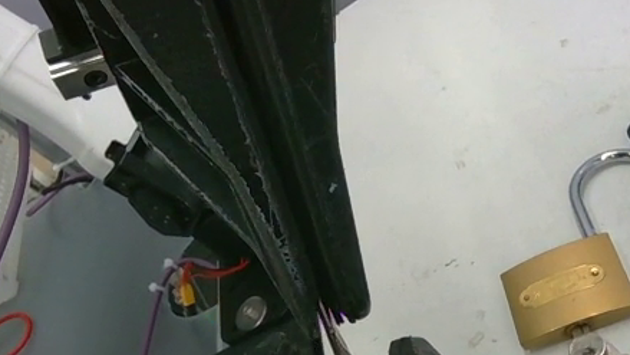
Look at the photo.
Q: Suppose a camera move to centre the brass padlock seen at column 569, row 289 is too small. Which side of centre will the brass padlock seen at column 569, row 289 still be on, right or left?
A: Right
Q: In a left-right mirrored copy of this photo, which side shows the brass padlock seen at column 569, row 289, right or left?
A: Left
